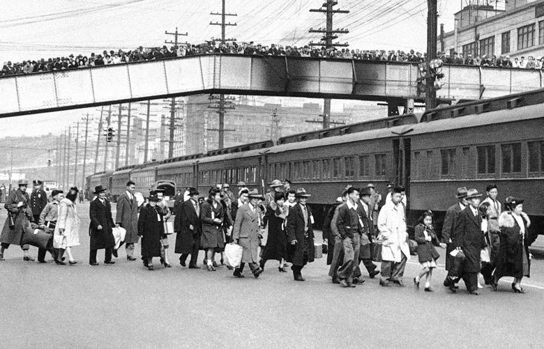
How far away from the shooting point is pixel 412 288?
13.9 meters

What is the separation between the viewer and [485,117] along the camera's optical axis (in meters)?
22.6

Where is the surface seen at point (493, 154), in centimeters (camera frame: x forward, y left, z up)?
(2205, -562, 51)

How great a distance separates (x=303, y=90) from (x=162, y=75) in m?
7.04

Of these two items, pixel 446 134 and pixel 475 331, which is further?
pixel 446 134

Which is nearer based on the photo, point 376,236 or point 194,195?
point 194,195

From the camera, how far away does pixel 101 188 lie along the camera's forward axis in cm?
1794

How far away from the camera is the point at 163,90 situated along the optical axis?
4297cm

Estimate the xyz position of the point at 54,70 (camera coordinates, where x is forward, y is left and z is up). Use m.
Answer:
(43.03, 10.79, 5.14)

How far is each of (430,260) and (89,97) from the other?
3200cm

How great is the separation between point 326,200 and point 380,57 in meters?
13.9

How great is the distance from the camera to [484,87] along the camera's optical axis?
4316cm

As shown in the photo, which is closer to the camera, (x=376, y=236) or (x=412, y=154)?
(x=376, y=236)

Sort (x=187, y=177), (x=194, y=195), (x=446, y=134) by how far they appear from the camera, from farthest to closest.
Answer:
(x=187, y=177), (x=446, y=134), (x=194, y=195)

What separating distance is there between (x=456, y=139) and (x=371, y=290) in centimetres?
1132

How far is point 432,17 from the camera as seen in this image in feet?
98.0

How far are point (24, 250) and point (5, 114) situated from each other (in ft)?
84.2

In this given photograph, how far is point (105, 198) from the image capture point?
1823 centimetres

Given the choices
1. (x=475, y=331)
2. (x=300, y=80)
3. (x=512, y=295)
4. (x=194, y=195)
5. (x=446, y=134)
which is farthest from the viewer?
(x=300, y=80)

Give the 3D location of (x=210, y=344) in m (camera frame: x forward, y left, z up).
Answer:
(8.72, 0.61, -1.71)

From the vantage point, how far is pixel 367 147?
29062 millimetres

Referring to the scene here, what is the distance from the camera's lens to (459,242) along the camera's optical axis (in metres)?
13.2

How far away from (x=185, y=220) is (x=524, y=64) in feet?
105
